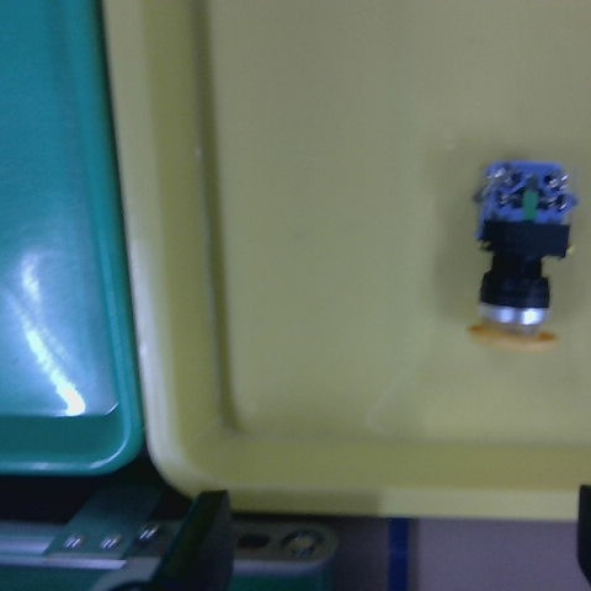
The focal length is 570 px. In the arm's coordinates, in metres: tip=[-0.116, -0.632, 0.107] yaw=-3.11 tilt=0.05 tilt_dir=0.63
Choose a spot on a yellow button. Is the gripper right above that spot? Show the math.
Yellow button: pixel (523, 251)
Where the gripper would land: (393, 385)
Gap right in the picture ≈ 0.052 m
Gap up in the picture ≈ 0.063 m
Picture right, in the arm's axes = (cos(yaw), sin(yaw)) = (cos(-3.11), sin(-3.11)) = (-1.000, -0.032)
Picture up, in the arm's axes = (-sin(yaw), cos(yaw)) = (0.032, -1.000)
Move = gap right · picture right + gap up · picture up = 0.052 · (-1.000, -0.032) + 0.063 · (0.032, -1.000) = (-0.050, -0.065) m
Target = tip + move = (-0.116, -0.632) + (-0.050, -0.065) = (-0.166, -0.697) m
Length of the move = √((-0.050)² + (-0.065)²) = 0.082 m
Lined up (within 0.02 m)? 0.082 ≥ 0.02, so no
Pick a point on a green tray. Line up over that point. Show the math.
Green tray: pixel (35, 246)
Where the gripper would land: (393, 385)
Gap right in the picture ≈ -0.164 m
Gap up in the picture ≈ 0.069 m
Picture right, in the arm's axes = (cos(yaw), sin(yaw)) = (cos(-3.11), sin(-3.11)) = (-1.000, -0.032)
Picture up, in the arm's axes = (-sin(yaw), cos(yaw)) = (0.032, -1.000)
Move = gap right · picture right + gap up · picture up = -0.164 · (-1.000, -0.032) + 0.069 · (0.032, -1.000) = (0.166, -0.064) m
Target = tip + move = (-0.116, -0.632) + (0.166, -0.064) = (0.050, -0.696) m
Length of the move = √(0.166² + (-0.064)²) = 0.178 m
Lined up to begin with (within 0.02 m)? 0.178 ≥ 0.02, so no
